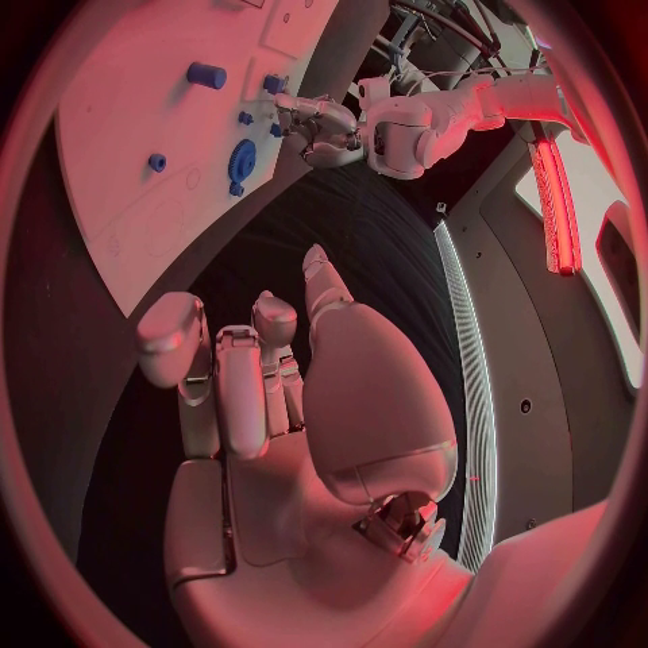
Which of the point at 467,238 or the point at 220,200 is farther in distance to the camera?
the point at 467,238

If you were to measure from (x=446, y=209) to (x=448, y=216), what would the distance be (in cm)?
10.0

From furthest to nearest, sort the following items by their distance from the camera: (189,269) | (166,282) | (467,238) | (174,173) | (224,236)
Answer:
(467,238) > (224,236) > (189,269) > (166,282) > (174,173)

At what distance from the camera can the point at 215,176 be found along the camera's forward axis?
20.6cm

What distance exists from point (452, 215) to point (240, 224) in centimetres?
326.6

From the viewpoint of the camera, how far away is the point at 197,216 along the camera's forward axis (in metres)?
0.22

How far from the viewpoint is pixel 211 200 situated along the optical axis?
0.748ft

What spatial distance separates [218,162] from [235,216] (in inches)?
5.75

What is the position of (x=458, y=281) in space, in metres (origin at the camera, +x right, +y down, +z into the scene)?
(1.612, -0.389, 1.719)

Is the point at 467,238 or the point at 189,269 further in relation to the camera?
the point at 467,238

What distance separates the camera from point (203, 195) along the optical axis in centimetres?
20.4

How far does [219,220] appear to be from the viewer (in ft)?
0.94

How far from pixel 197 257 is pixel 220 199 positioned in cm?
9.3

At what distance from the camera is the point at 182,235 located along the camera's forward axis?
0.673 feet

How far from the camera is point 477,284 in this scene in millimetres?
1493

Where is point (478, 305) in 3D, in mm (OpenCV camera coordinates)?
(1587, -142, 1393)

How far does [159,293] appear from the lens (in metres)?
0.21

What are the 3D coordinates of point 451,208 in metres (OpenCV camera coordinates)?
(2.214, -1.531, 2.326)

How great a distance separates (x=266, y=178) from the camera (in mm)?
363

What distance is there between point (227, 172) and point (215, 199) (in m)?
0.04

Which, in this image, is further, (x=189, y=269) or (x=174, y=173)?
(x=189, y=269)

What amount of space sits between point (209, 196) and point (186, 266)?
105 mm

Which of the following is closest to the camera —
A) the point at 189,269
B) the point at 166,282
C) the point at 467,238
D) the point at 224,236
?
the point at 166,282
